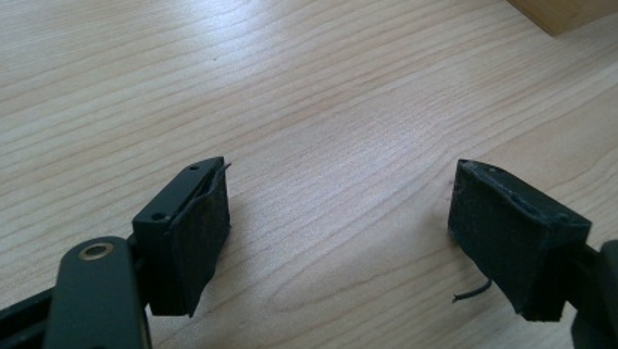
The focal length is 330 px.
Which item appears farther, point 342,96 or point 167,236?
point 342,96

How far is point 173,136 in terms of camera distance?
0.12 metres

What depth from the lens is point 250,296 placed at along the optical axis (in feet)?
0.32

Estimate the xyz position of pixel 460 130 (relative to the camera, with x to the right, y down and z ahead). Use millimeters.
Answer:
(59, -17, 126)

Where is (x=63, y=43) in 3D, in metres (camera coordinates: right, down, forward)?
(-0.109, -0.058, 0.143)

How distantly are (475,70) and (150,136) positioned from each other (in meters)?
0.14

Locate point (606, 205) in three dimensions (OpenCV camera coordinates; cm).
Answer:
(10.4, 1.1, 11.3)

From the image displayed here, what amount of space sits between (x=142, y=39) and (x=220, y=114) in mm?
57

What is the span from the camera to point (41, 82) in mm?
132

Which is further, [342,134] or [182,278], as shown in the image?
[342,134]

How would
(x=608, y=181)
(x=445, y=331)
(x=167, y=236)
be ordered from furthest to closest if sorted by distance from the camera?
(x=608, y=181)
(x=445, y=331)
(x=167, y=236)

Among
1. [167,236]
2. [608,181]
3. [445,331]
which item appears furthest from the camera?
[608,181]

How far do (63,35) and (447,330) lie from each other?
193 mm

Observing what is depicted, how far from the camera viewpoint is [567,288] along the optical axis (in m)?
0.06

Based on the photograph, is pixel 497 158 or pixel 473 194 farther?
pixel 497 158

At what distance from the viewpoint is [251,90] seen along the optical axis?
0.435 ft

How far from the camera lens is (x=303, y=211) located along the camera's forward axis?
11.0cm

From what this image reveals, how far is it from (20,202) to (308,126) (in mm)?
103

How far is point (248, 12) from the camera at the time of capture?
0.505 feet

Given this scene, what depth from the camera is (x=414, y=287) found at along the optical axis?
0.325 feet

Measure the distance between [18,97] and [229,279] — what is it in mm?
116

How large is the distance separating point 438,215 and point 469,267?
1.9cm

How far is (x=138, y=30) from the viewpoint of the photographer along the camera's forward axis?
0.483 ft
